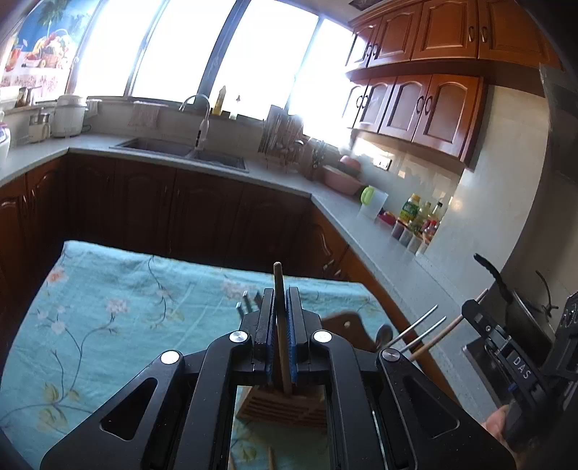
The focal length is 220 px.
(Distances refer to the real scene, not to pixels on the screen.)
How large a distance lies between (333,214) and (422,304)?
55.4 centimetres

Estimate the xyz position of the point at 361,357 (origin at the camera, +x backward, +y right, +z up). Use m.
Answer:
(-0.073, 0.032, -0.047)

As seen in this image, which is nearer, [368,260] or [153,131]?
[368,260]

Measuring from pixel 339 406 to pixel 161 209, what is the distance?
1195 mm

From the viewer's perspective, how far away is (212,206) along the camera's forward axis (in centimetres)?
110.7

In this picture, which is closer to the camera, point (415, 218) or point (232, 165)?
point (415, 218)

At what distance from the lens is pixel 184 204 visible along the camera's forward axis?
1.068 metres

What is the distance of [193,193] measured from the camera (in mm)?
1050

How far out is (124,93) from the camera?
1.177 m

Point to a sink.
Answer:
[181,150]

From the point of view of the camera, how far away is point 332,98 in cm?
157.3

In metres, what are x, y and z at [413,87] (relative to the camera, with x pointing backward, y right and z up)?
(-0.808, 0.712, 0.787)

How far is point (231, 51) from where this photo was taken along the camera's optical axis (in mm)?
1251

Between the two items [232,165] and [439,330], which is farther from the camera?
[232,165]

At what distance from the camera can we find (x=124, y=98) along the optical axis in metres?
1.171

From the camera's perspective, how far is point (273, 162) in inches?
57.28

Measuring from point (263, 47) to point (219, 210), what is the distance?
4.499 ft

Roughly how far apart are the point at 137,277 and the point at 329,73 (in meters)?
1.957
